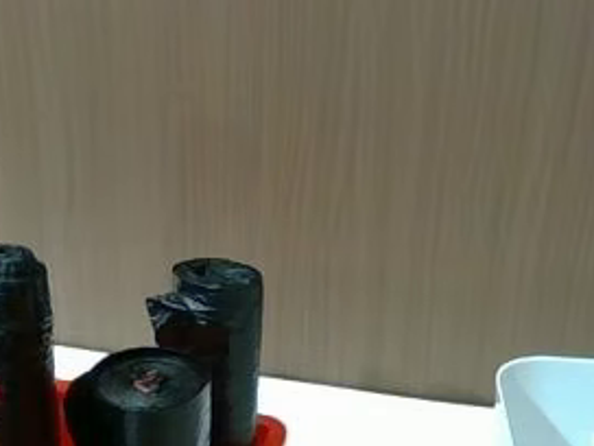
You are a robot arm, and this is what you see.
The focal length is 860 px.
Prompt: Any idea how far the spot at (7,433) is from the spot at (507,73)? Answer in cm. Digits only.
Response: 36.3

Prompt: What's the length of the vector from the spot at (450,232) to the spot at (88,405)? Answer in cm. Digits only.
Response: 33.4

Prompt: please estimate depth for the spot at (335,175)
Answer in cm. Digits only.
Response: 59.0

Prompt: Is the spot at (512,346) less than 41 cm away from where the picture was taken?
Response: No.

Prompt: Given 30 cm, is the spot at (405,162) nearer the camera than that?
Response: No.

